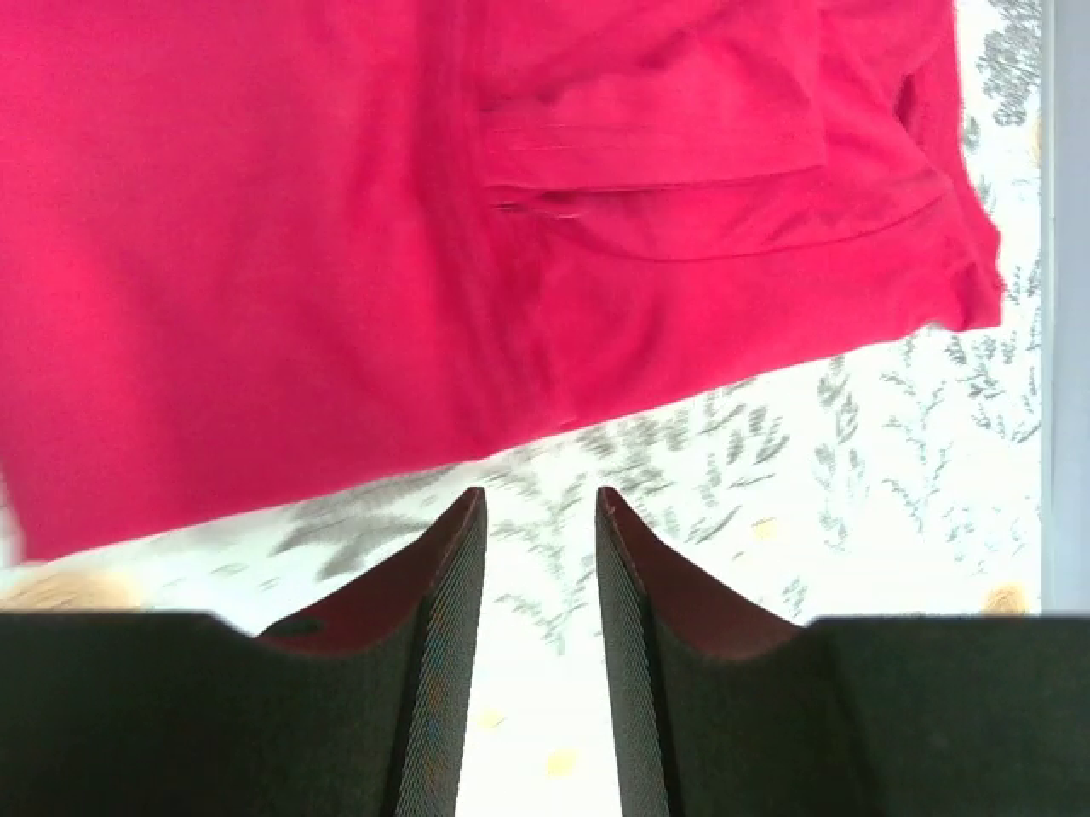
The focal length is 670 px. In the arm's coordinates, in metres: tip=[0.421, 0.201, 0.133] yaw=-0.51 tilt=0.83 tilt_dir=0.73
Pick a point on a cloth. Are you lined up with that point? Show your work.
Cloth: pixel (327, 245)
Going straight down, the gripper lands at: (447, 439)
Offset right in the picture ≈ -0.040 m
Offset up in the picture ≈ 0.070 m
Picture right, in the arm's axes = (cos(yaw), sin(yaw)) = (cos(-0.51), sin(-0.51)) = (0.873, -0.488)
Picture up, in the arm's axes = (-sin(yaw), cos(yaw)) = (0.488, 0.873)
Move = offset right * picture right + offset up * picture up = -0.040 * (0.873, -0.488) + 0.070 * (0.488, 0.873) = (-0.001, 0.081) m
Goal = tip + move = (0.421, 0.201) + (-0.001, 0.081) = (0.420, 0.282) m
Length of the move = sqrt((-0.001)^2 + 0.081^2) = 0.081 m
Lined up (within 0.02 m)? 0.081 >= 0.02, so no
